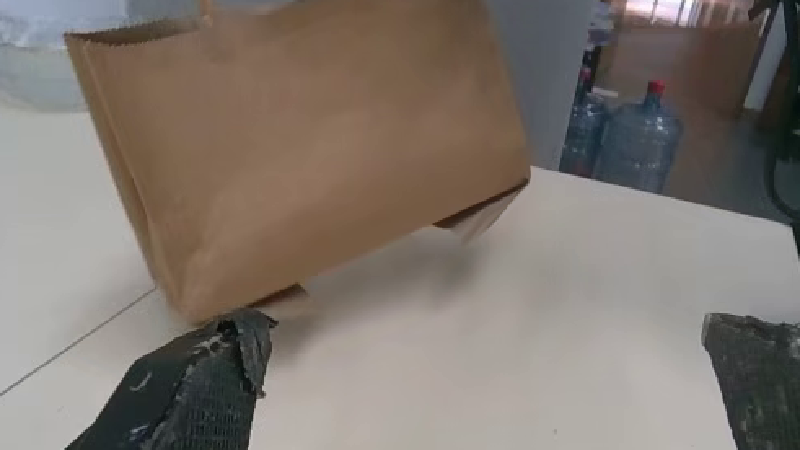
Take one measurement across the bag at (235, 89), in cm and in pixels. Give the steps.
True span ≈ 19.2 cm
Edges: (99, 133), (485, 9)
Apparent span = √((485 − 99)² + (133 − 9)²) = 405 px
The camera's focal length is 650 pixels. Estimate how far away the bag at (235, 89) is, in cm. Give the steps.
Distance from the camera = focal length × true span ÷ apparent span = 650 × 19.2 ÷ 405 = 30.8 cm
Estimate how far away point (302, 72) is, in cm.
28.9
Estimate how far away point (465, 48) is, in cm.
32.2
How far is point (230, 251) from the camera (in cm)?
28.5
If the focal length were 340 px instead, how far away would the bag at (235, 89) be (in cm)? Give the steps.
Distance from the camera = focal length × true span ÷ apparent span = 340 × 19.2 ÷ 405 = 16.1 cm
